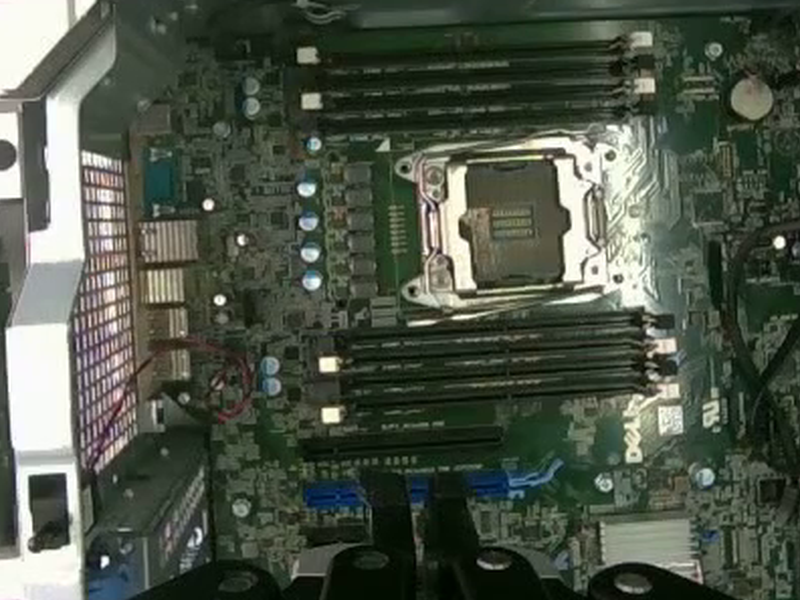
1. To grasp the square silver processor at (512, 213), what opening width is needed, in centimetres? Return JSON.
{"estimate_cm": 8.4}
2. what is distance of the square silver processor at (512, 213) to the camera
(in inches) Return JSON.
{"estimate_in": 14.2}
